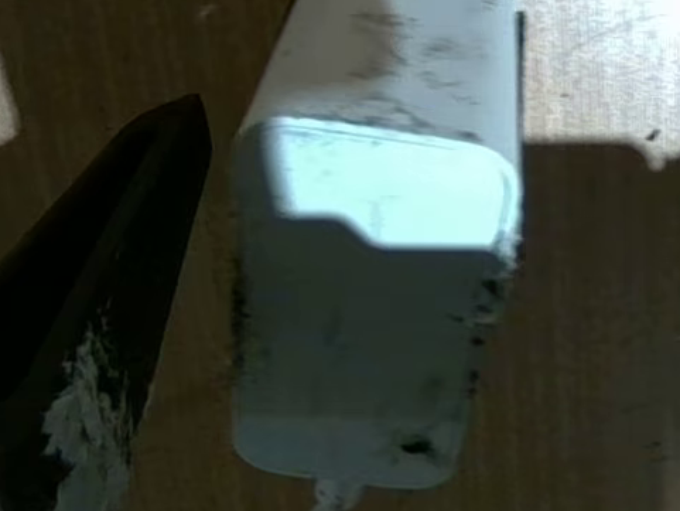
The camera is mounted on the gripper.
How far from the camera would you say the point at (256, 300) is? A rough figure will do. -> 10 cm
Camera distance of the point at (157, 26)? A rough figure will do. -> 15 cm
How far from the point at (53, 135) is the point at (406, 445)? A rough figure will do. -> 9 cm
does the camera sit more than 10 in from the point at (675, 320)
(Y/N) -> N
